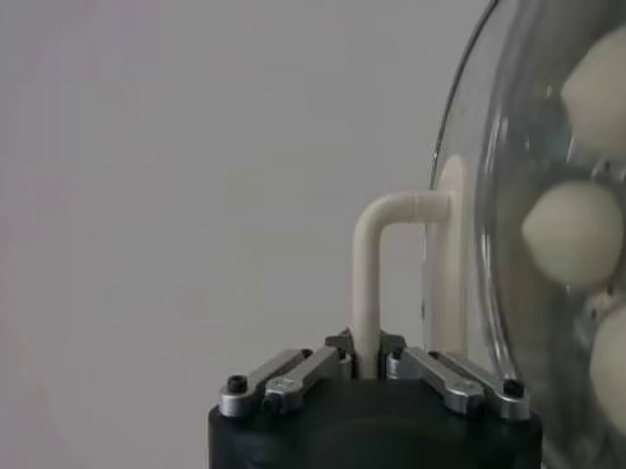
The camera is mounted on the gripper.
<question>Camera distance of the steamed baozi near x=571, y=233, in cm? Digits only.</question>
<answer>28.6</answer>
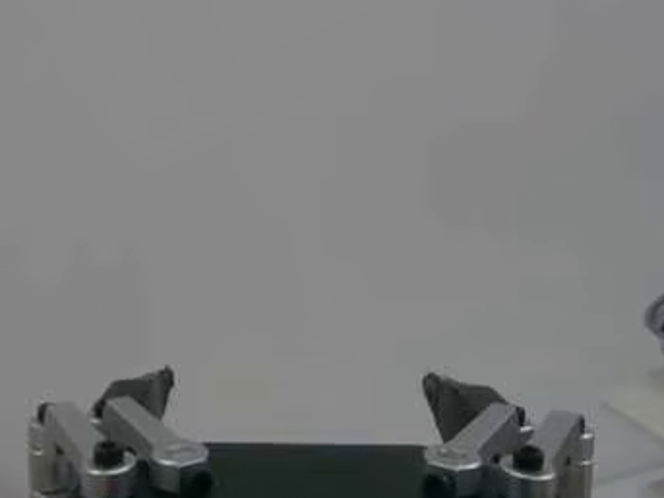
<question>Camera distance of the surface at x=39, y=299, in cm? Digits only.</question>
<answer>63.2</answer>
